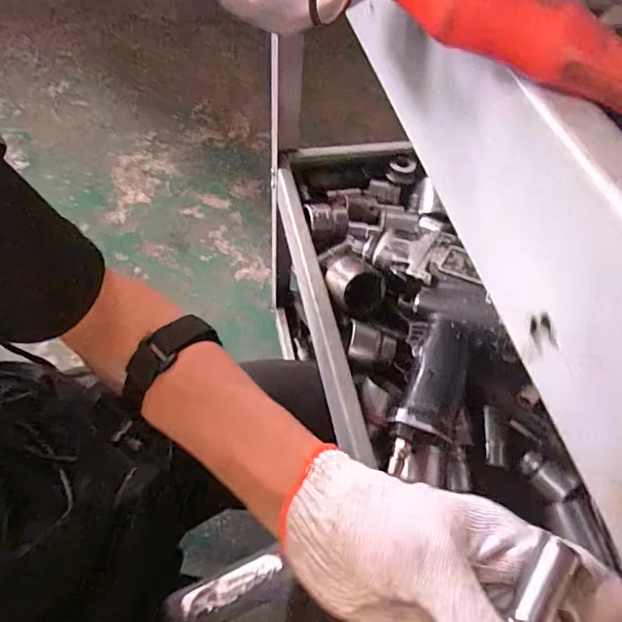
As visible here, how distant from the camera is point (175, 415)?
310 mm

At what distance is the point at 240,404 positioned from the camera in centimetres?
29.3

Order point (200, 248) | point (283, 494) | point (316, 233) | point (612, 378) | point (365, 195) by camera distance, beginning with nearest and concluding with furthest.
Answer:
point (612, 378), point (283, 494), point (316, 233), point (365, 195), point (200, 248)

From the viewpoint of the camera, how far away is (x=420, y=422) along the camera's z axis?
1.262ft

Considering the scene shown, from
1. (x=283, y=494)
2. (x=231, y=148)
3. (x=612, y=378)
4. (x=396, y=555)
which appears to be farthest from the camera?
(x=231, y=148)

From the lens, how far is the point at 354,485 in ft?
0.772

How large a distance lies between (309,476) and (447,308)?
0.790ft

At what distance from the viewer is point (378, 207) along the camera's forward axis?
567mm

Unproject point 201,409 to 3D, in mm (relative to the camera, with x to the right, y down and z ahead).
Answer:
(-64, 55, 300)

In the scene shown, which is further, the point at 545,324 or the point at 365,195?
the point at 365,195

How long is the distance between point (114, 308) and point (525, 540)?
29.0 centimetres

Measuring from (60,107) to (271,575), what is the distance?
1248 millimetres

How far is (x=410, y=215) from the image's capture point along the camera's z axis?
55.8 cm

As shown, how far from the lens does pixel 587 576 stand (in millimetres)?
209

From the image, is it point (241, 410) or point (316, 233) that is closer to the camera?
point (241, 410)

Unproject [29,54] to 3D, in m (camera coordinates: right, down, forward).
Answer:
(-0.749, -0.696, 1.283)

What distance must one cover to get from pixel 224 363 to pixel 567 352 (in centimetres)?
22.5

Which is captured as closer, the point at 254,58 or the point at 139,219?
the point at 139,219

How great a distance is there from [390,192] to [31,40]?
4.252 ft

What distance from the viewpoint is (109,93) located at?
48.97 inches

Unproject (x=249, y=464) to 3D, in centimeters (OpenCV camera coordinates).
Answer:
(-3.2, 7.9, 27.2)

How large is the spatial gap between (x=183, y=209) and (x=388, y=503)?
963 mm

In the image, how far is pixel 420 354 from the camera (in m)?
0.416
